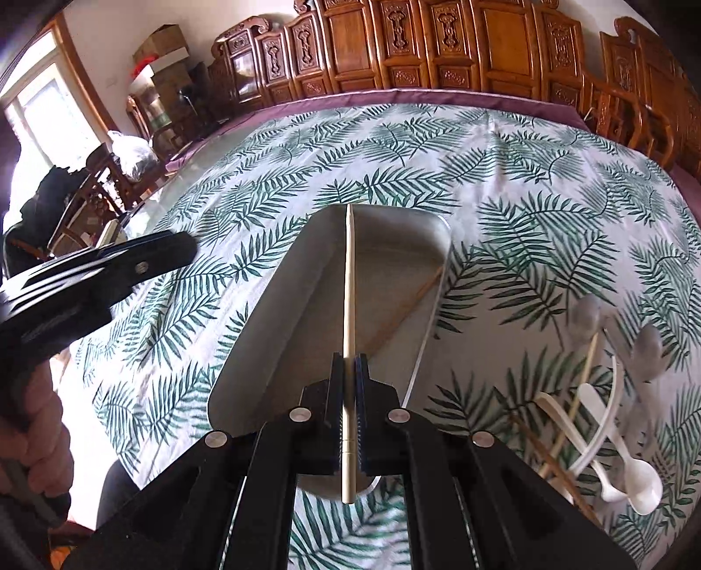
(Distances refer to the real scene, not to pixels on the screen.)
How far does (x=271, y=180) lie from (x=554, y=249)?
410 mm

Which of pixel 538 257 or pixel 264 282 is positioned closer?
pixel 538 257

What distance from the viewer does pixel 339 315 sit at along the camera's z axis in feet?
0.75

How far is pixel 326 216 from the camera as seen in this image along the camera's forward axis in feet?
0.76

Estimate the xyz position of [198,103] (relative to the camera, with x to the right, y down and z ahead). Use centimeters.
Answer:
(-93.5, -120.0, 116.5)

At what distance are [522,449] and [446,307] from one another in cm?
12.9

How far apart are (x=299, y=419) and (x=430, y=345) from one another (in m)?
0.14

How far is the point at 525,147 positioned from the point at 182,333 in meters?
0.55

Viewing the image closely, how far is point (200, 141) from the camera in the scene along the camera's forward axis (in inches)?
46.22

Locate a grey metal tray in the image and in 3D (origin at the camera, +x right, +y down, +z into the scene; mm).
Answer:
[386,233], at (33, -55, 232)

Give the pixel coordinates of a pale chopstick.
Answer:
(348, 281)

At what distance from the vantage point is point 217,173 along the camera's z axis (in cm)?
51.1

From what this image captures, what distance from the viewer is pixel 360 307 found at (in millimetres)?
229

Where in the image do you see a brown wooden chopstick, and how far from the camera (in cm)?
[412,303], 21.9 cm

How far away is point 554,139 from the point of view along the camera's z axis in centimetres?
31.8

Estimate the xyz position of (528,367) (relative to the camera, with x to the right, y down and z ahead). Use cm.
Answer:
(13.5, 5.3, 16.6)

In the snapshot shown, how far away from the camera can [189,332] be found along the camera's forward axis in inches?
10.47

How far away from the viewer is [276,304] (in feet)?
0.68

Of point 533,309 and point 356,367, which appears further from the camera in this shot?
point 533,309

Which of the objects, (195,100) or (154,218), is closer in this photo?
(154,218)
